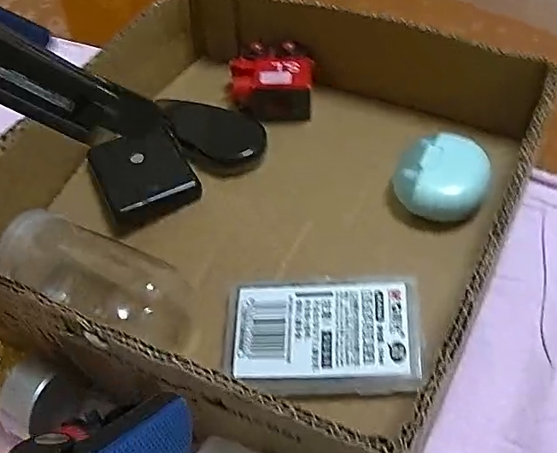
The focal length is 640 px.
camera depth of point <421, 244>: 13 inches
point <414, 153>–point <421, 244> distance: 2 inches
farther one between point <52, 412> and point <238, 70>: Point <238, 70>
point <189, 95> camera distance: 16 inches
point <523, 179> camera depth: 10 inches
